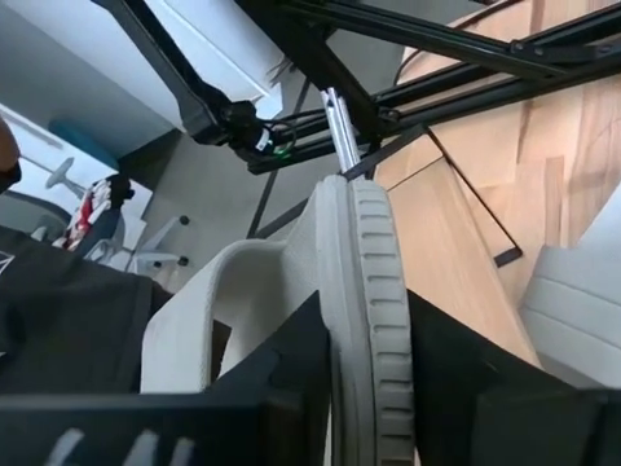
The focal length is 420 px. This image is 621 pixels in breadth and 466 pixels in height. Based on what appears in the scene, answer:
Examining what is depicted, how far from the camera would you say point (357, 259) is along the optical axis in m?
0.09

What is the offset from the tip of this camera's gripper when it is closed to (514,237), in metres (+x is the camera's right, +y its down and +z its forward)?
(0.180, -0.014, 0.283)

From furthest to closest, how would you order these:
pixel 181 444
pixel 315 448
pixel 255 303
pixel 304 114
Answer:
1. pixel 304 114
2. pixel 255 303
3. pixel 315 448
4. pixel 181 444

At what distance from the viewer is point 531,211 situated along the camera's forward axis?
39.1 cm

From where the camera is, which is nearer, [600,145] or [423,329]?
[423,329]

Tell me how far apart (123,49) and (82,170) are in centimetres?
100.3

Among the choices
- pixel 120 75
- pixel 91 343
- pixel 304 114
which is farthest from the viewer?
pixel 120 75

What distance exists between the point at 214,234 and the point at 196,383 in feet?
8.57

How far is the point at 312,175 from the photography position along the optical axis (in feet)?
7.53

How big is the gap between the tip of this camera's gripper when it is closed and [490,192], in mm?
369

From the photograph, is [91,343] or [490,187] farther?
[91,343]

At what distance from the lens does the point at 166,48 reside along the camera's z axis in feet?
2.12

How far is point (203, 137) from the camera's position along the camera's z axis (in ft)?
2.22

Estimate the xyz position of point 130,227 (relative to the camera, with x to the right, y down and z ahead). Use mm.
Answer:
(-1373, -45, 3239)

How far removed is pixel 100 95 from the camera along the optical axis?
3615 mm

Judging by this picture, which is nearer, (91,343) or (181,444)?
(181,444)

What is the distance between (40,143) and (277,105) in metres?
1.72

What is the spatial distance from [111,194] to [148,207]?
117.7cm

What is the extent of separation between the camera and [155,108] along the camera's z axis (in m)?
3.74

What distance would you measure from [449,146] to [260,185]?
215.7 cm

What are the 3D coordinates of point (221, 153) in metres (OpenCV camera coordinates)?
(-0.669, -0.606, 3.213)

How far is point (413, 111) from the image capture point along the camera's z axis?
0.53 metres

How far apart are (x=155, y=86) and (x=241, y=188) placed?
57.31 inches

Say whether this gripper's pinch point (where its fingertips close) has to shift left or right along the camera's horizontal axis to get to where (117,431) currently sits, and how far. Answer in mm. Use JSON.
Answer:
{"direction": "left", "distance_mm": 31}

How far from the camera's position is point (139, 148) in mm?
4171

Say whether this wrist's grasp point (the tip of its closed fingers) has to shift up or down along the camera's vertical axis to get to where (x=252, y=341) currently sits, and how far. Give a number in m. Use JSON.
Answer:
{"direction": "down", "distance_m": 0.024}

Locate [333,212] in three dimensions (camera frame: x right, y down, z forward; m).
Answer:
(0.005, -0.005, 0.096)
